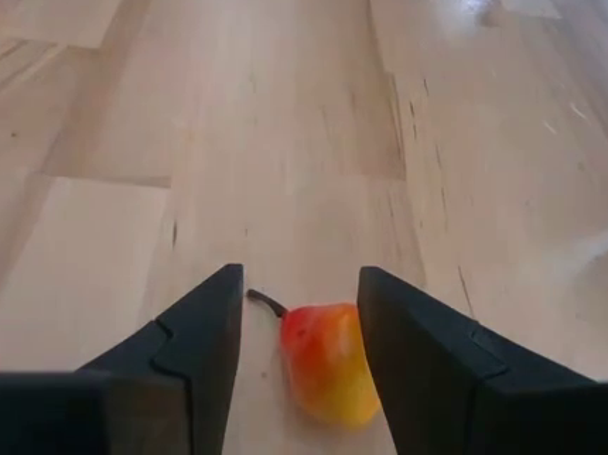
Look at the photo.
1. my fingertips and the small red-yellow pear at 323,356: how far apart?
2.0 centimetres
